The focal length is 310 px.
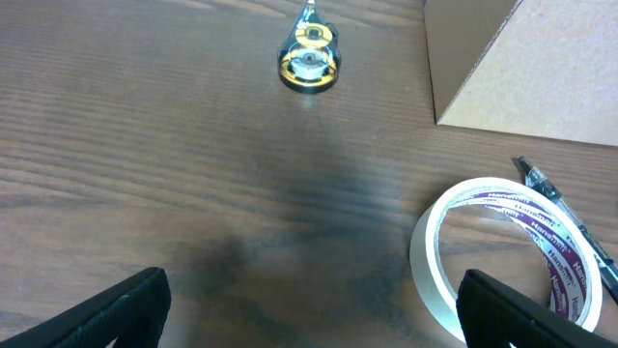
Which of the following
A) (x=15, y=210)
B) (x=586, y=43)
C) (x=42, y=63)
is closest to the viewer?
(x=586, y=43)

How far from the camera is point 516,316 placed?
6.9 centimetres

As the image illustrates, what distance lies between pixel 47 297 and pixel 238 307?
9.7cm

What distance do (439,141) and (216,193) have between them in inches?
6.04

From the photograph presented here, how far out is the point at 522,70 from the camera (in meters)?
0.173

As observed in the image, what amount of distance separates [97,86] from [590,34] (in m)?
0.295

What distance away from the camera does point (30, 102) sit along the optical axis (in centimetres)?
21.1

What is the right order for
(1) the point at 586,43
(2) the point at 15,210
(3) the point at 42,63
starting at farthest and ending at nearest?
(3) the point at 42,63 → (2) the point at 15,210 → (1) the point at 586,43

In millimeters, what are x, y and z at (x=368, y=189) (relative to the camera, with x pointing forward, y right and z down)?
(198, 36, 10)

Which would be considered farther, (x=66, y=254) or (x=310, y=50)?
(x=310, y=50)

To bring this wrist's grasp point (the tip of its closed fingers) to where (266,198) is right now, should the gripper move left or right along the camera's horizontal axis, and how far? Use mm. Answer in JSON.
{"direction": "left", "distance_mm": 26}

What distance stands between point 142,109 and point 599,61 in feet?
0.895

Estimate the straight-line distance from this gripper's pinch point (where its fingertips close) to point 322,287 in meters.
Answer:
0.079

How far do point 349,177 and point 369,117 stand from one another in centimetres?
5.1

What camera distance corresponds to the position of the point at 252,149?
20.6 centimetres

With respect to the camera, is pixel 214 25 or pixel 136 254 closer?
pixel 136 254

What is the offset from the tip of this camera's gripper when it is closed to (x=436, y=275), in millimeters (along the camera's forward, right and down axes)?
(55, 61, 15)

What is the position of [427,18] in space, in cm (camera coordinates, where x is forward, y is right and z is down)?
(27.2, 10.1, -13.6)

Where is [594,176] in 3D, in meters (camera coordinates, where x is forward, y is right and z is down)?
(0.214, 0.195, 0.001)

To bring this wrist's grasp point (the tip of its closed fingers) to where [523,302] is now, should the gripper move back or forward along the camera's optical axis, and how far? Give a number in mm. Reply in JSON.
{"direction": "back", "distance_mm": 24}

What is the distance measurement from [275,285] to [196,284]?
0.042m

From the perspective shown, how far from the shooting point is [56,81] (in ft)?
0.722

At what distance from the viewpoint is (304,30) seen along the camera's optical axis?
233 mm

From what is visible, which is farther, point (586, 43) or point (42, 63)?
point (42, 63)

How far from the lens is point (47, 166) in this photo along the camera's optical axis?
0.624 ft

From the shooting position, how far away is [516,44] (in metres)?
0.159

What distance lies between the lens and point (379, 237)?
0.604 feet
